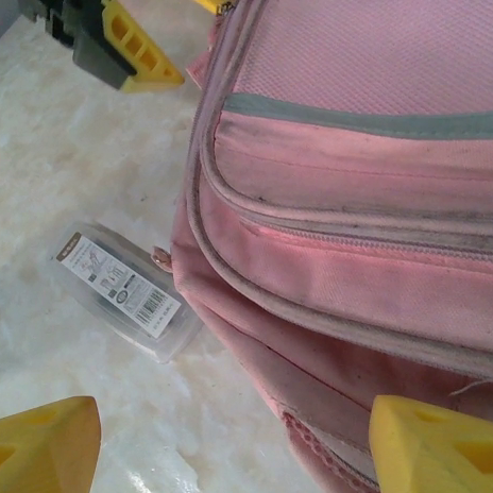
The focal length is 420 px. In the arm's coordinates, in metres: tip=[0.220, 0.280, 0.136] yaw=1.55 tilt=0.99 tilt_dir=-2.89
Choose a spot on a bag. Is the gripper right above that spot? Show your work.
Bag: at (373, 243)
Going straight down, the gripper lands at: (307, 439)
Error right in the picture: about 0.035 m
Error up in the picture: about 0.055 m
Picture right, in the arm's axes = (cos(yaw), sin(yaw)) = (cos(1.55), sin(1.55)) = (0.021, 1.000)
Picture up, in the arm's axes = (-sin(yaw), cos(yaw)) = (-1.000, 0.021)
Move = error right * picture right + error up * picture up = 0.035 * (0.021, 1.000) + 0.055 * (-1.000, 0.021) = (-0.054, 0.036) m
Goal = tip + move = (0.220, 0.280) + (-0.054, 0.036) = (0.166, 0.316) m
Distance to move = sqrt((-0.054)^2 + 0.036^2) = 0.065 m
Lined up (within 0.02 m)? 0.065 >= 0.02, so no
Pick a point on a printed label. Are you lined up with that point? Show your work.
Printed label: at (132, 294)
Going straight down, the gripper lands at: (307, 439)
Error right in the picture: about -0.108 m
Error up in the picture: about 0.089 m
Picture right, in the arm's axes = (cos(yaw), sin(yaw)) = (cos(1.55), sin(1.55)) = (0.021, 1.000)
Picture up, in the arm's axes = (-sin(yaw), cos(yaw)) = (-1.000, 0.021)
Move = error right * picture right + error up * picture up = -0.108 * (0.021, 1.000) + 0.089 * (-1.000, 0.021) = (-0.091, -0.106) m
Goal = tip + move = (0.220, 0.280) + (-0.091, -0.106) = (0.129, 0.174) m
Distance to move = sqrt((-0.091)^2 + (-0.106)^2) = 0.140 m
Lined up (within 0.02 m)? 0.140 >= 0.02, so no
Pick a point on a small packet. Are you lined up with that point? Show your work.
Small packet: at (116, 281)
Going straight down, the gripper lands at: (307, 439)
Error right in the picture: about -0.121 m
Error up in the picture: about 0.101 m
Picture right, in the arm's axes = (cos(yaw), sin(yaw)) = (cos(1.55), sin(1.55)) = (0.021, 1.000)
Picture up, in the arm's axes = (-sin(yaw), cos(yaw)) = (-1.000, 0.021)
Move = error right * picture right + error up * picture up = -0.121 * (0.021, 1.000) + 0.101 * (-1.000, 0.021) = (-0.104, -0.119) m
Goal = tip + move = (0.220, 0.280) + (-0.104, -0.119) = (0.116, 0.161) m
Distance to move = sqrt((-0.104)^2 + (-0.119)^2) = 0.158 m
Lined up (within 0.02 m)? 0.158 >= 0.02, so no
